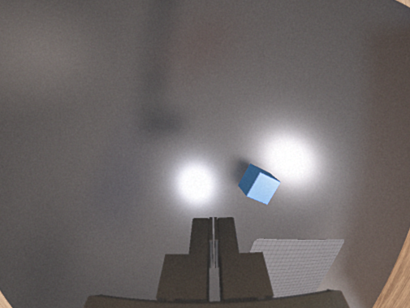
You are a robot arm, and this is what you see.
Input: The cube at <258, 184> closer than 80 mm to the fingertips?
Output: No
